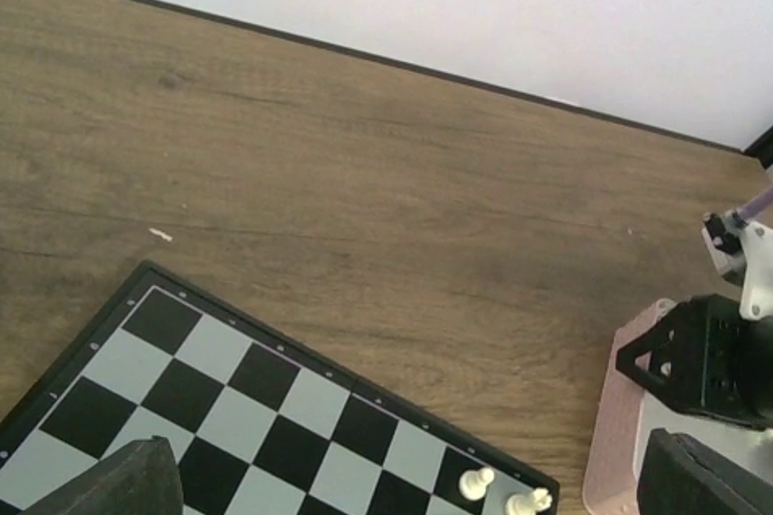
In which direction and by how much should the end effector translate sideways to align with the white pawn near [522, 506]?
right: 2.5 inches
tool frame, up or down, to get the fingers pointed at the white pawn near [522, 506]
down
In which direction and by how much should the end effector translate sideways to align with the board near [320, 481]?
left: 1.8 inches
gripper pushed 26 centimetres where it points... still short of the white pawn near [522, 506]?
no
